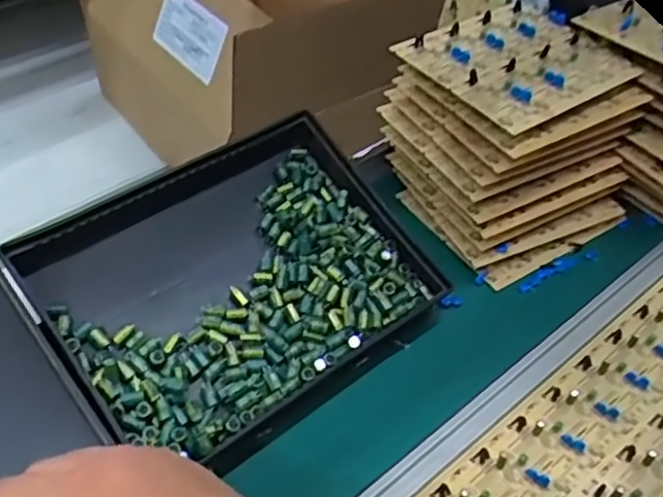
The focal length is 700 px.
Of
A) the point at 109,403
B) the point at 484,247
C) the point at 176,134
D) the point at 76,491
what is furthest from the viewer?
the point at 176,134

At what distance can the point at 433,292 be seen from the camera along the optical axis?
47.5 centimetres

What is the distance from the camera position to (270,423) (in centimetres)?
41.4

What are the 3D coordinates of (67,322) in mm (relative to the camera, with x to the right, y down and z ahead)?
(-155, 43, 411)

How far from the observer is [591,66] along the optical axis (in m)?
0.51

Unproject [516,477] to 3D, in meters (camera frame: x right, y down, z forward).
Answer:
(0.109, 0.135, 0.411)

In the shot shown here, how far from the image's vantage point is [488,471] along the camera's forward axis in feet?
1.36

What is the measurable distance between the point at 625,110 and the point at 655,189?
0.208ft

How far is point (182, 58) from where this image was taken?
663 mm

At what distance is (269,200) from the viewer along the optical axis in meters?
0.49

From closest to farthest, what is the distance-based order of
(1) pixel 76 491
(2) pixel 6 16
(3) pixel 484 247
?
(1) pixel 76 491
(3) pixel 484 247
(2) pixel 6 16

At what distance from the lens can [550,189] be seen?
1.654 feet

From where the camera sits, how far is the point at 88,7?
0.78 metres

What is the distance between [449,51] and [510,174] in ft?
0.33

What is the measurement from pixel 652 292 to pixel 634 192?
0.08 m

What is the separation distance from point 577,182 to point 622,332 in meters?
0.12

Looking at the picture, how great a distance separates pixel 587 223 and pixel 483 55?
149mm

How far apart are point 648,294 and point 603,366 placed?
0.10 m

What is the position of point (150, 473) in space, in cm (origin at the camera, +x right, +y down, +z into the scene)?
(-7.1, 8.9, 27.5)

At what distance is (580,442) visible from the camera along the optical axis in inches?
16.86

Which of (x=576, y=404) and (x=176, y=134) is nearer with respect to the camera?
(x=576, y=404)

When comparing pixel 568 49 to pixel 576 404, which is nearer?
pixel 576 404

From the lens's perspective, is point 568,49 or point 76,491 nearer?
point 76,491
